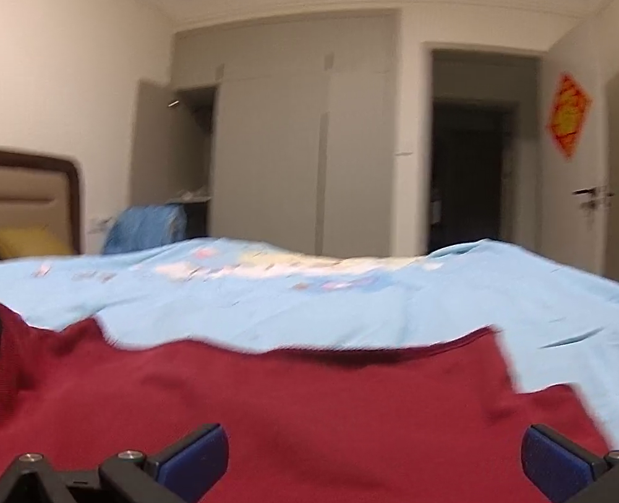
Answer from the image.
Tell me the distance from the viewpoint to the spot at x=586, y=41. 1.99 m
Tell me the distance from the viewpoint to the spot at x=568, y=151. 2.30 m
Tell me the distance from the viewpoint to the spot at x=307, y=127. 3.08 m
Tell me the distance from the viewpoint to the spot at x=130, y=81. 2.92 m
Tell me the distance from the viewpoint to the spot at x=571, y=47. 2.19 m
Tell me the distance from the viewpoint to the spot at x=233, y=213. 3.20 m
